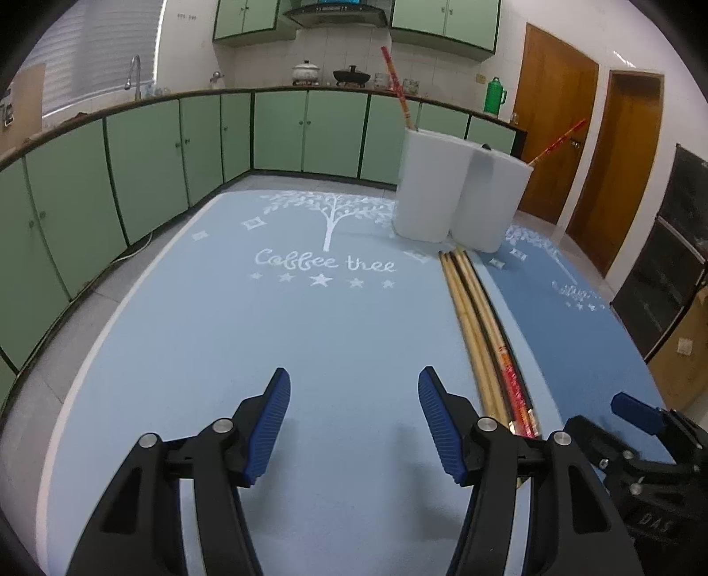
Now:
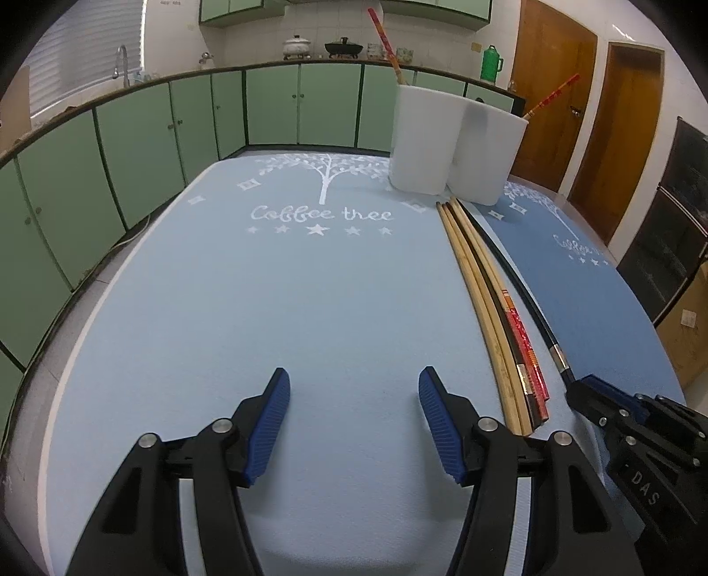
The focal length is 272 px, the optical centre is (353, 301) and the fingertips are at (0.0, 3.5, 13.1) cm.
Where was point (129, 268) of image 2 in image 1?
[139, 290]
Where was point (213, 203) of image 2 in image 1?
[218, 238]
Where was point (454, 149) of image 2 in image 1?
[459, 197]
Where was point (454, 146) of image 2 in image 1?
[458, 194]
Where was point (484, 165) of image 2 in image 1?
[487, 212]
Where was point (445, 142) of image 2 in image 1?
[450, 191]
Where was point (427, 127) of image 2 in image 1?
[434, 176]
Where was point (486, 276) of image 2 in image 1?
[485, 332]
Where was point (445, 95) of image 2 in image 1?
[453, 141]
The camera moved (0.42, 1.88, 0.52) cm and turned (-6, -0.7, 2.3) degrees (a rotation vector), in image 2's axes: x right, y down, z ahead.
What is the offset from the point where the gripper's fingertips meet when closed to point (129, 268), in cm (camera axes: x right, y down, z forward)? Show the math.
Match in image 1: (139, 290)
Lens distortion: too large to triangulate
Estimated depth: about 17.3 cm
Right of the camera: about -19.3 cm
Down from the camera: about -2.8 cm
Offset = (right, down, depth) - fingertips = (-19.3, -2.8, 17.3) - (0.0, 3.5, 13.1) = (-19.3, -6.3, 4.2) cm
Is that point where the fingertips would close? no
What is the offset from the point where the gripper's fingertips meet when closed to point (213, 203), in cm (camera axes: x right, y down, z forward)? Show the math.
Match in image 1: (218, 238)
Lens distortion: too large to triangulate
Estimated depth: about 24.5 cm
Right of the camera: about -14.8 cm
Down from the camera: about -10.3 cm
Offset = (right, down, depth) - fingertips = (-14.8, -10.3, 24.5) - (0.0, 3.5, 13.1) = (-14.8, -13.8, 11.4) cm
Is that point where the fingertips would close? no
